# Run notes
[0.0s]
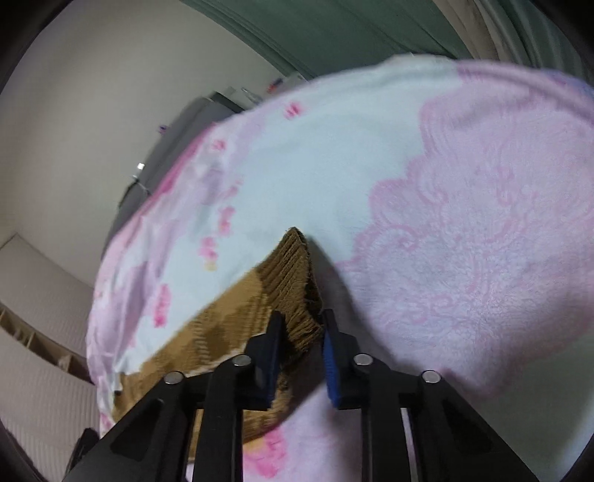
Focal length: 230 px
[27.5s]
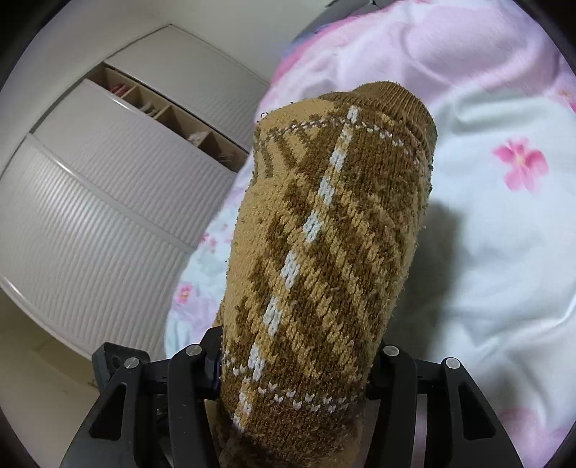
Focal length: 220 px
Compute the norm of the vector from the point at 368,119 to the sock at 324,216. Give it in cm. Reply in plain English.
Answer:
Best guess: 4.2 cm.
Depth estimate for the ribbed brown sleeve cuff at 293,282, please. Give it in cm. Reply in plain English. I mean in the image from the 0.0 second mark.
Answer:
It's roughly 13.5 cm from the lens.
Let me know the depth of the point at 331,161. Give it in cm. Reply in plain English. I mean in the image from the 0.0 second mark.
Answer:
I'd say 15.8 cm.
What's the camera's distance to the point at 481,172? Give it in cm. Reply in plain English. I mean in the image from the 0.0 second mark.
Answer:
The camera is 8.3 cm from the point at 481,172.
